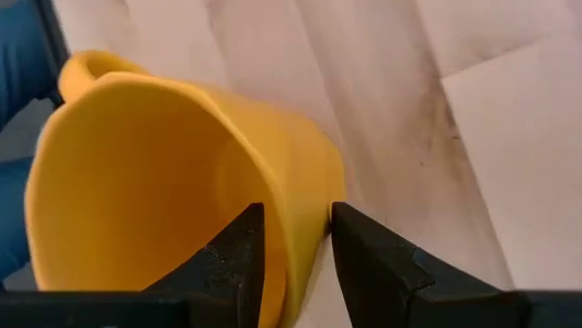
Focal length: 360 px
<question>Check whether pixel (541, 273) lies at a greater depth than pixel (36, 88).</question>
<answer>no</answer>
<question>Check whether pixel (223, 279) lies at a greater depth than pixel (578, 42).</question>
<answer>no</answer>
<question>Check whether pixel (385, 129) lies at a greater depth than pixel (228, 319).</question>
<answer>yes</answer>
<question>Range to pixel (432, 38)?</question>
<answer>15.2 cm</answer>
